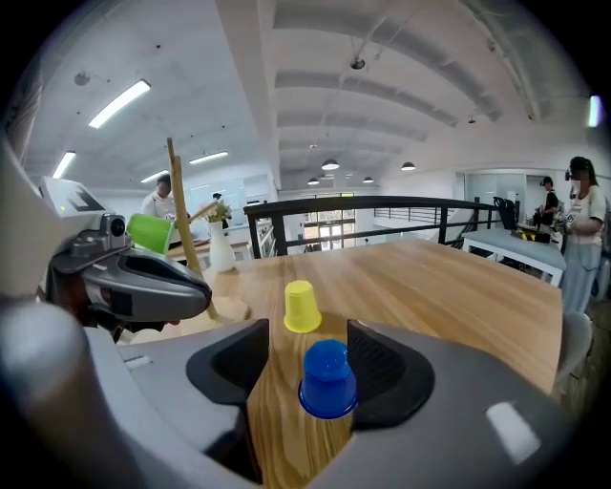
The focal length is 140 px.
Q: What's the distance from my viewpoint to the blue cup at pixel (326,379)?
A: 9.4 cm
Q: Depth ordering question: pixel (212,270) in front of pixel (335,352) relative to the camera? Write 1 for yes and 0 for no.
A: 0
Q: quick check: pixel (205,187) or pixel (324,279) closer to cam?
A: Pixel (324,279)
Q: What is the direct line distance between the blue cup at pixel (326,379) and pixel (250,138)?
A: 551.7 cm
